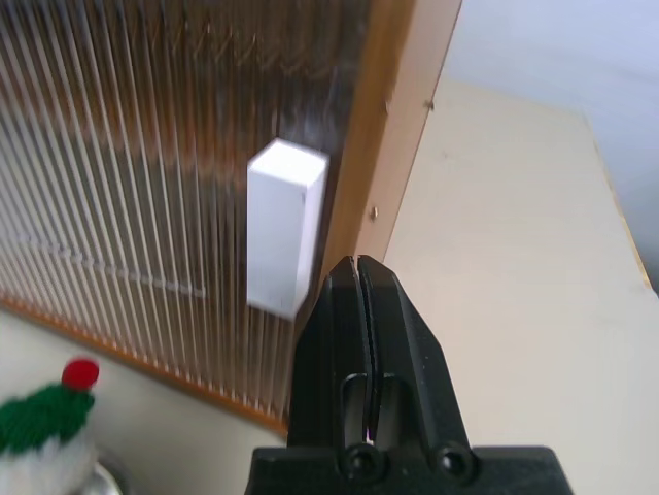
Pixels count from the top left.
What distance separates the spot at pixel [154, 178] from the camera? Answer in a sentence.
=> It's roughly 5.8 inches from the lens.
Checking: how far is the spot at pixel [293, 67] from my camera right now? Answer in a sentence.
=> It's 3.9 inches away.
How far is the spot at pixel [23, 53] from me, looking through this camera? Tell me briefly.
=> Approximately 5.2 inches.
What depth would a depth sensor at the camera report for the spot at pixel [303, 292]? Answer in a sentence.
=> The camera is 5.0 inches from the spot at pixel [303, 292].
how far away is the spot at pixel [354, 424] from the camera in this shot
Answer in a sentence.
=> The spot at pixel [354, 424] sits about 2.8 inches away.
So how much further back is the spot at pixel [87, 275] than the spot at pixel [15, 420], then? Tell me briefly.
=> by 1.9 inches
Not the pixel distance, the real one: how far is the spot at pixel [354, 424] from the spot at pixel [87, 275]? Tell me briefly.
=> About 7.1 inches, straight-line.
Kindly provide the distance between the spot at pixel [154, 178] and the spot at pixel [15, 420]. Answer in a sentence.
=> The distance is about 4.3 inches.
